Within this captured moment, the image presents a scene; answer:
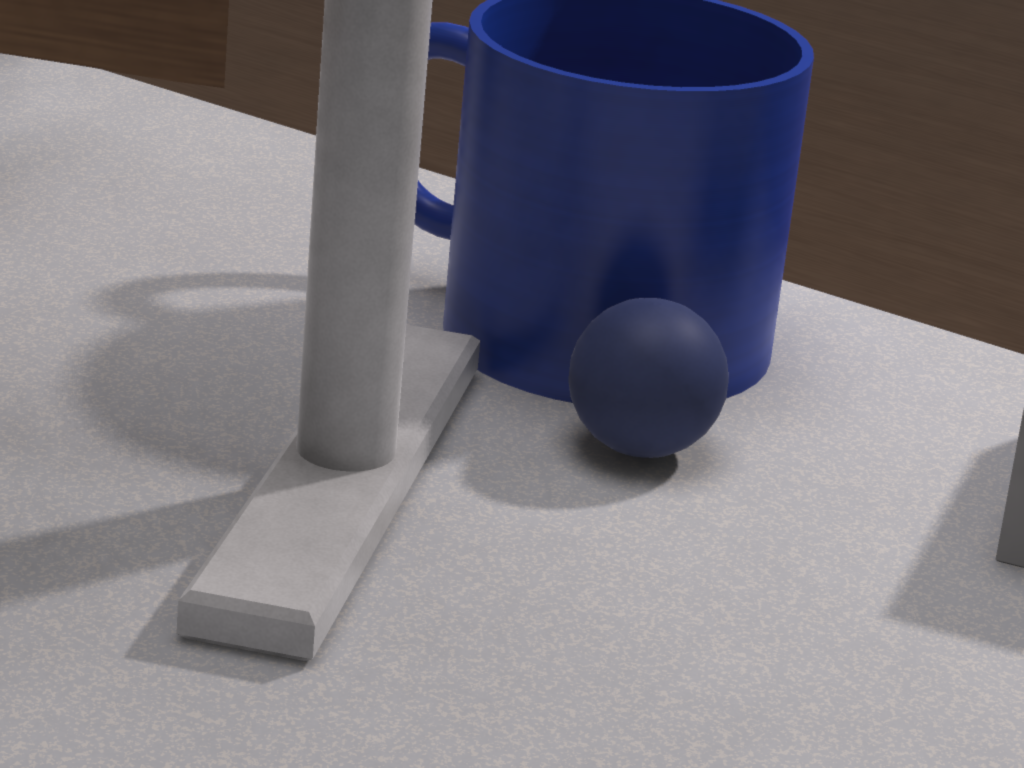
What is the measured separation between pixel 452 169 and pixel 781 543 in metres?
2.703

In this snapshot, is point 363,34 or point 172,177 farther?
point 172,177

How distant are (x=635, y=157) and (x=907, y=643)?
14.6 cm

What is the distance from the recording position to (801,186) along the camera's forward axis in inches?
133.09

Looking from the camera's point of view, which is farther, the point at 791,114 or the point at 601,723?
the point at 791,114

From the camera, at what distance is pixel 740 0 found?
162.44 inches

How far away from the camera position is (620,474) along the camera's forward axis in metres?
0.665

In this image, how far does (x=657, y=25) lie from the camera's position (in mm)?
747

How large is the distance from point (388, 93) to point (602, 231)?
10.7 cm

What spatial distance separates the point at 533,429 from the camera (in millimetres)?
684

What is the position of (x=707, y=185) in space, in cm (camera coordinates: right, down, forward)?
(4.9, -5.0, 67.8)

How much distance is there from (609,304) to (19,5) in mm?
177

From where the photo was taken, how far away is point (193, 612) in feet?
1.864

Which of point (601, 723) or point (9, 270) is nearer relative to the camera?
point (601, 723)

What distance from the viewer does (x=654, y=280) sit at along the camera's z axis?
2.249ft

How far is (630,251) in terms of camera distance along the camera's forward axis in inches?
26.84

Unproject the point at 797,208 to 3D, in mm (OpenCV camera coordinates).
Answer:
(351, -216, 3306)

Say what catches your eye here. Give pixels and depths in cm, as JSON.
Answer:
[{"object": "ball", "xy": [648, 377], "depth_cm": 65.1}]
